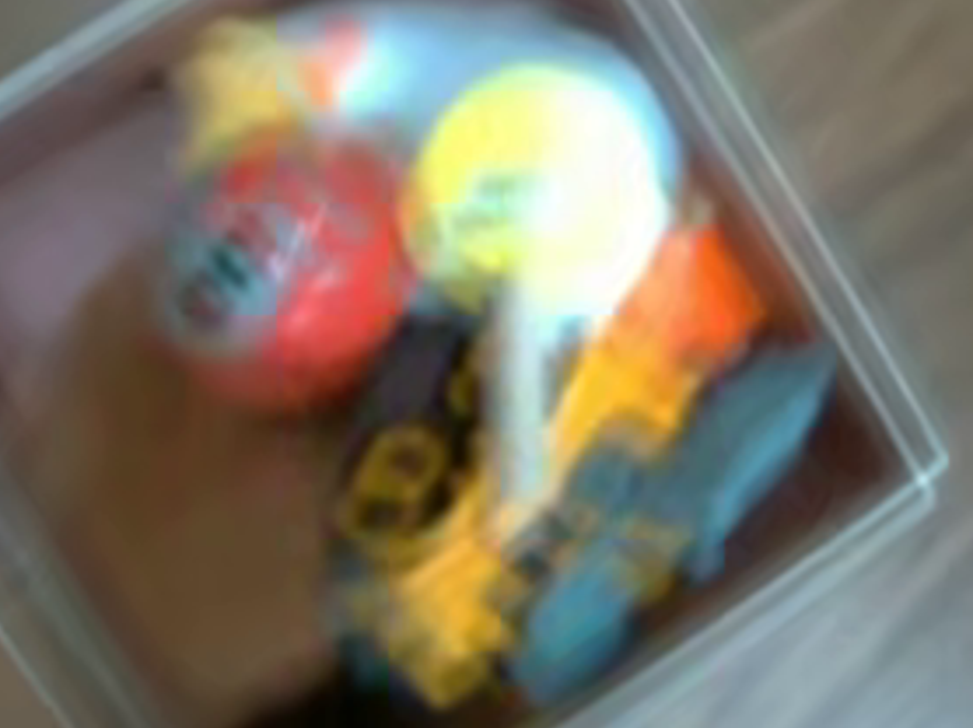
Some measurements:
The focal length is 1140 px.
With the gripper camera view in mind, would the toy be narrower than 100 millimetres? -> Yes.
Without touching the camera, which way should the toy be moved sideways so that it's centred horizontally in the frame? -> Right.
